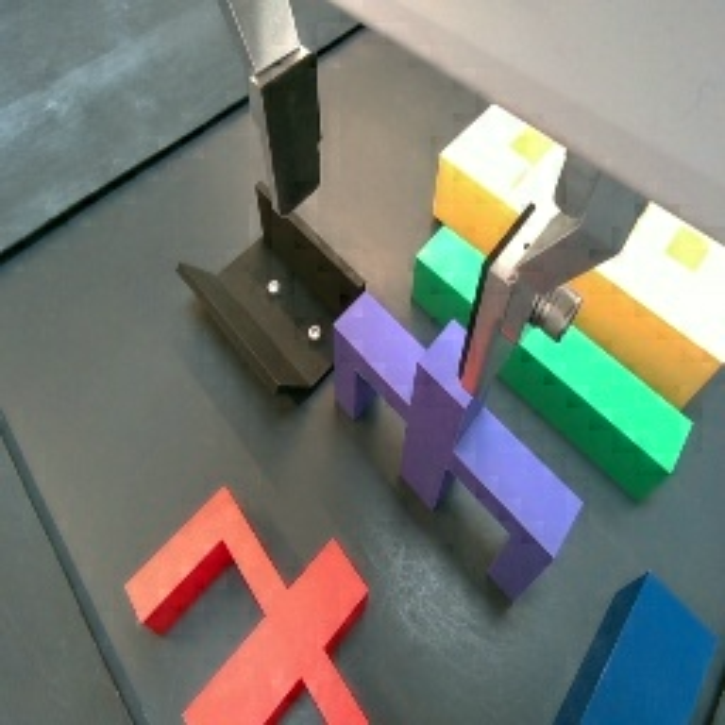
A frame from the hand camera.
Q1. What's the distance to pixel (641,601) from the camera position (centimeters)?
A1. 23.3 cm.

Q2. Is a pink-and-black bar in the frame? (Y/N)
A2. N.

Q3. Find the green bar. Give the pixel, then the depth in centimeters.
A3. (556,369), 29.7 cm

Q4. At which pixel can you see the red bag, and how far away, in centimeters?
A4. Not in frame.

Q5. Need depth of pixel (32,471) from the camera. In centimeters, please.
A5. 30.2 cm.

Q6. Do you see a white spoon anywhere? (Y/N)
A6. N.

